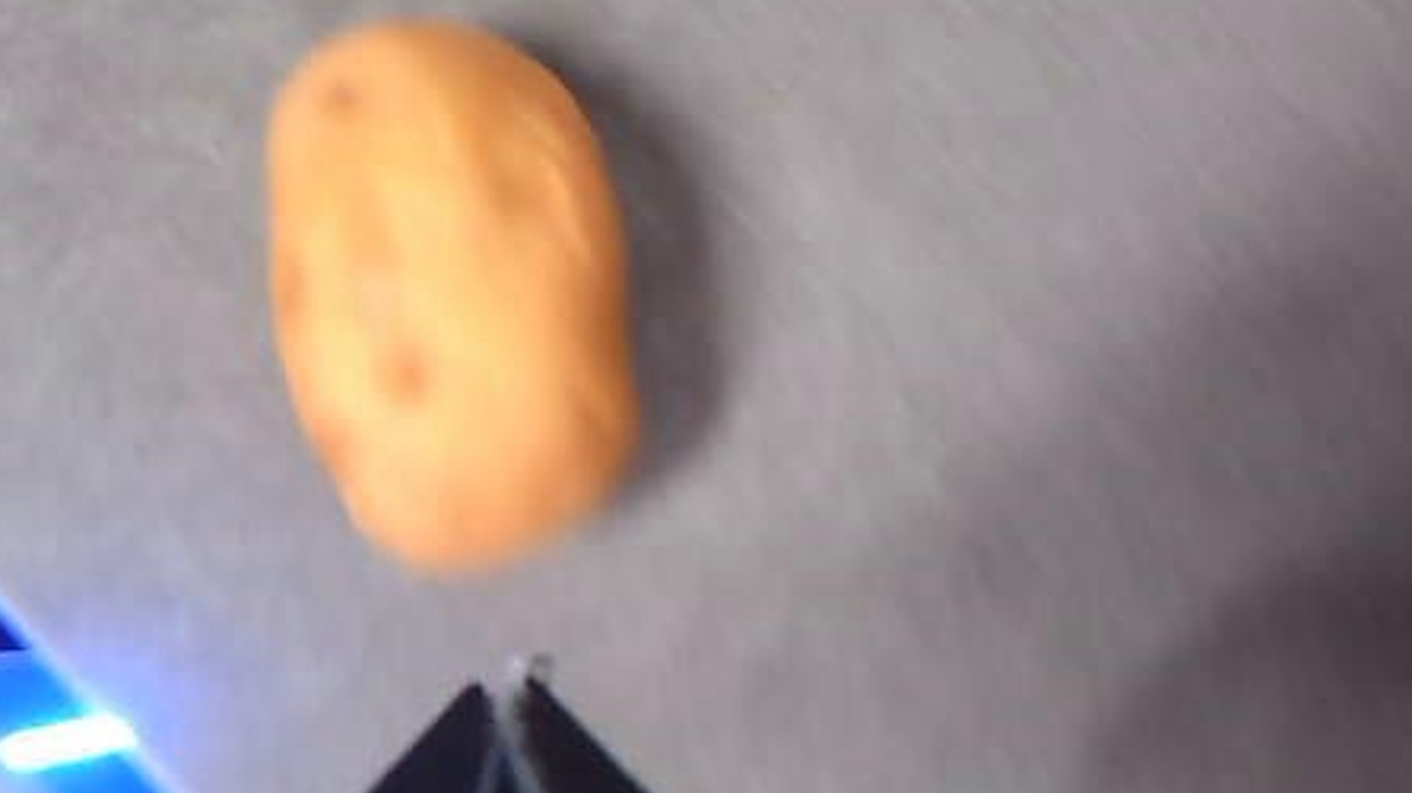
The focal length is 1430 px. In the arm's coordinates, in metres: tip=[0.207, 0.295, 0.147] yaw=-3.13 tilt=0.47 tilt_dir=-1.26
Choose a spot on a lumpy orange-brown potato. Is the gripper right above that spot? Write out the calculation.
Lumpy orange-brown potato: pixel (448, 283)
Spot straight below the gripper: (614, 631)
Error right in the picture ≈ -0.022 m
Error up in the picture ≈ 0.057 m
Picture right, in the arm's axes = (cos(yaw), sin(yaw)) = (cos(-3.13), sin(-3.13)) = (-1.000, -0.012)
Picture up, in the arm's axes = (-sin(yaw), cos(yaw)) = (0.012, -1.000)
Move = error right × picture right + error up × picture up = -0.022 × (-1.000, -0.012) + 0.057 × (0.012, -1.000) = (0.023, -0.057) m
Target = tip + move = (0.207, 0.295) + (0.023, -0.057) = (0.230, 0.238) m
Distance to move = √(0.023² + (-0.057)²) = 0.061 m
Lined up (within 0.02 m)? 0.061 ≥ 0.02, so no
